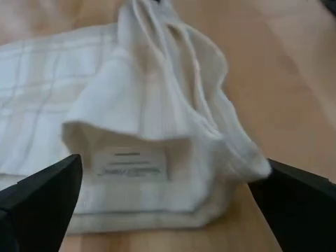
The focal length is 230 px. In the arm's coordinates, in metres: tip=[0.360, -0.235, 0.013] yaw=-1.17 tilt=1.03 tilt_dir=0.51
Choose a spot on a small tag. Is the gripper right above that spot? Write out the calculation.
Small tag: pixel (129, 164)
Where the gripper would land: (165, 180)
Error right in the picture ≈ -0.019 m
Error up in the picture ≈ 0.010 m
Picture right, in the arm's axes = (cos(yaw), sin(yaw)) = (cos(-1.17), sin(-1.17)) = (0.390, -0.921)
Picture up, in the arm's axes = (-sin(yaw), cos(yaw)) = (0.921, 0.390)
Move = error right × picture right + error up × picture up = -0.019 × (0.390, -0.921) + 0.010 × (0.921, 0.390) = (0.002, 0.021) m
Target = tip + move = (0.360, -0.235) + (0.002, 0.021) = (0.362, -0.214) m
Distance to move = √(0.002² + 0.021²) = 0.021 m
Lined up (within 0.02 m)? 0.021 ≥ 0.02, so no
